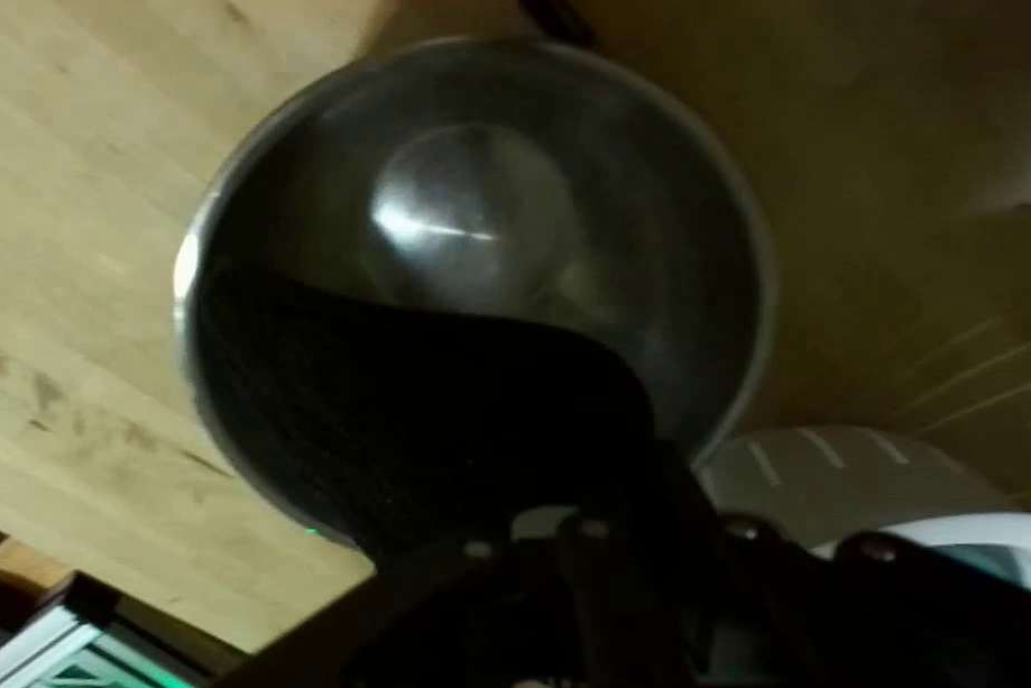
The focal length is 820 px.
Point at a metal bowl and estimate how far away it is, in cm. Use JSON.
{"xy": [482, 177], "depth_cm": 37.7}
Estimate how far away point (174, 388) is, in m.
0.435
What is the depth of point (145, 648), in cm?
60.8
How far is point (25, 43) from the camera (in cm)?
33.9
